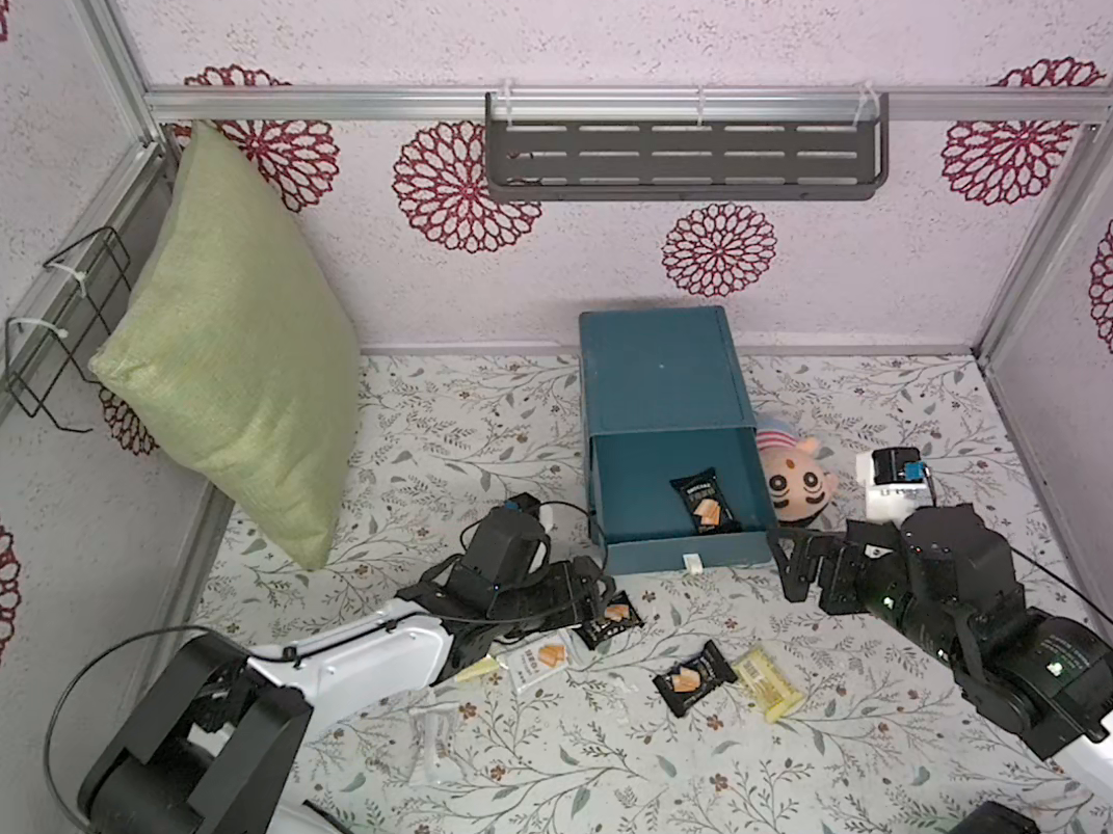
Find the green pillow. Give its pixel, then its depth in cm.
(259, 397), 85.8 cm
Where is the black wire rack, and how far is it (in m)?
(51, 360), 0.770 m
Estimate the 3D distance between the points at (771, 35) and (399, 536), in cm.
77.6
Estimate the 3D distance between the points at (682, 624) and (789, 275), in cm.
56.6
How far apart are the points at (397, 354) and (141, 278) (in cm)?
46.1
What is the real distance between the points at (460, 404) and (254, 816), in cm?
77.1
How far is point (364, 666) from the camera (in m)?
0.545
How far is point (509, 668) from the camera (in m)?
0.900
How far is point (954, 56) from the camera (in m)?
0.930
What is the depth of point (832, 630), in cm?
94.3
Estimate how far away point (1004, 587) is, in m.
0.534
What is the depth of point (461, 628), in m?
0.642
